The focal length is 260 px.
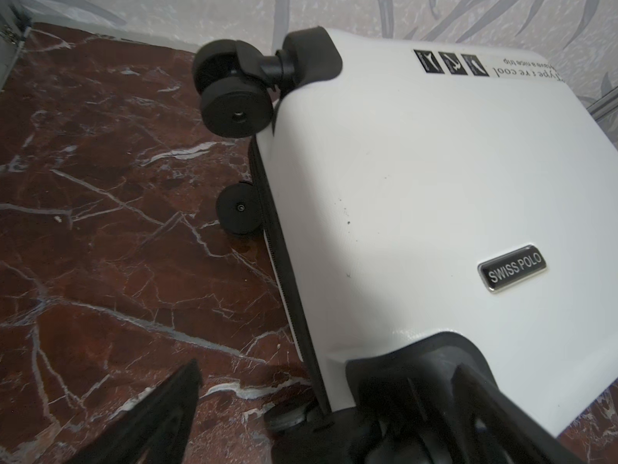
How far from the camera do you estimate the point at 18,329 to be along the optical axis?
27.2 cm

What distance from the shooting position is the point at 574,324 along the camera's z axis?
0.15 metres

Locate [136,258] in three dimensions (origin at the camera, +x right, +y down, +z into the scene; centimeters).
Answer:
(-19.8, 2.9, 31.6)

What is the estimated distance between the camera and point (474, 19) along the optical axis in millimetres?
451

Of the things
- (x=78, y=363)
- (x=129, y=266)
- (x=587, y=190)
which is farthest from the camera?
(x=129, y=266)

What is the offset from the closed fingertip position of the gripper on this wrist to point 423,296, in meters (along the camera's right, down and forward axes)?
(0.056, -0.019, 0.041)

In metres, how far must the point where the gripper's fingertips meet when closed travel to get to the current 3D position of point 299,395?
0.23

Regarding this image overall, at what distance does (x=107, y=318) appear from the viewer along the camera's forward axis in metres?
0.29

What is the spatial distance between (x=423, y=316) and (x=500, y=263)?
0.07 meters

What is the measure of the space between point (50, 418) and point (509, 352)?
377mm

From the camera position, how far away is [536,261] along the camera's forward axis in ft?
0.53

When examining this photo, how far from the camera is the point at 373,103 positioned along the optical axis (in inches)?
7.13

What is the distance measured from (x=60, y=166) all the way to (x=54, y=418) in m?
0.26

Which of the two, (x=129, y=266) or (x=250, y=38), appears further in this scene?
(x=250, y=38)

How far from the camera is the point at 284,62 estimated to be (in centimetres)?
20.3

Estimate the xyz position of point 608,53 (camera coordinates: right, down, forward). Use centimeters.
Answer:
(63.9, -35.5, 51.2)

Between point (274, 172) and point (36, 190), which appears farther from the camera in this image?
point (36, 190)

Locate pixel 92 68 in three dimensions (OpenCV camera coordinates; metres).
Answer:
(-0.309, -0.219, 0.394)

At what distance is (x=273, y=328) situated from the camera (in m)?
0.32

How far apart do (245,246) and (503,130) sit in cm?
29.7

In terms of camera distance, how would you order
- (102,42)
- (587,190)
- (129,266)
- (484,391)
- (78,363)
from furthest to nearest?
(102,42), (129,266), (78,363), (587,190), (484,391)

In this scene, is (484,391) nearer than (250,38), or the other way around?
(484,391)

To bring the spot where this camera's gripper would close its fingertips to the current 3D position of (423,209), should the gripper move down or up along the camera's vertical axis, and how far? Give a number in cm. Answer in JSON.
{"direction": "up", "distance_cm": 6.4}

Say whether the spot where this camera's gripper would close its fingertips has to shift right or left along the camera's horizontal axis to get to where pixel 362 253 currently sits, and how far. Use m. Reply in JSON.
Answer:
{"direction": "right", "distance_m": 0.024}

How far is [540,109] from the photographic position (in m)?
0.23

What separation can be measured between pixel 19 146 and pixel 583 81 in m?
1.05

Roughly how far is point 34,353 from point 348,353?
31.4 centimetres
